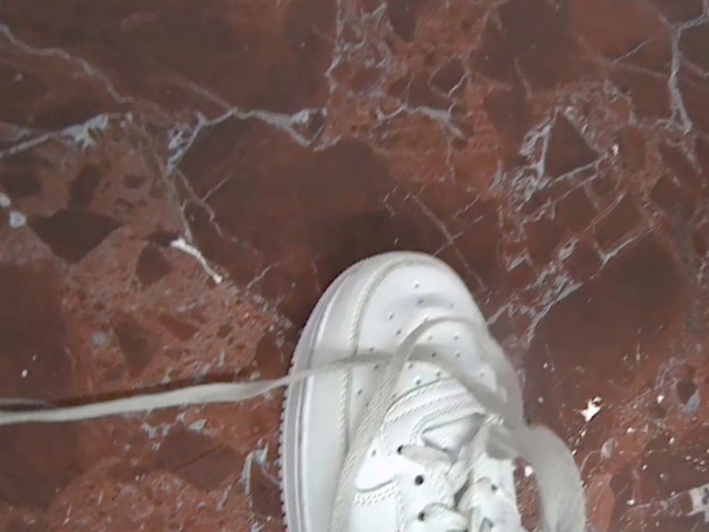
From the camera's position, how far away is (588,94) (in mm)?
398

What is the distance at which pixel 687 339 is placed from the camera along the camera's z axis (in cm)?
36.8

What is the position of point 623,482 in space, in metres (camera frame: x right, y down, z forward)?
(0.157, 0.120, 0.338)

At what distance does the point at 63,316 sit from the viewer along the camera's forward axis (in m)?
0.319

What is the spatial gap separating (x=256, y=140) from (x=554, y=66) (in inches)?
7.73

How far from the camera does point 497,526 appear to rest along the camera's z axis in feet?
0.804

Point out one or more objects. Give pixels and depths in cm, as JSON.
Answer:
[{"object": "sneaker", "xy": [405, 491], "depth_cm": 25.9}]

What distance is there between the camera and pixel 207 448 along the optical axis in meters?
0.313

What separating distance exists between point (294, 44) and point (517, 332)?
0.195m

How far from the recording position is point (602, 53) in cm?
40.9

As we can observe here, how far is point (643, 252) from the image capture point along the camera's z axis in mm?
377

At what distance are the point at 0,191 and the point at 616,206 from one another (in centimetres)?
31.9

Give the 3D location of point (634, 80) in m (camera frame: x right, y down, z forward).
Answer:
(0.198, -0.125, 0.408)

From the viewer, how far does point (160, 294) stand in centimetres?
32.6

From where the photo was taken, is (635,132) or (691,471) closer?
(691,471)

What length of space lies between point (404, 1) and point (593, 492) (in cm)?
29.7

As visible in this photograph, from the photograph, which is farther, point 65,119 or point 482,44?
point 482,44

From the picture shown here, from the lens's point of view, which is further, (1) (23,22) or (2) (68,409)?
(1) (23,22)
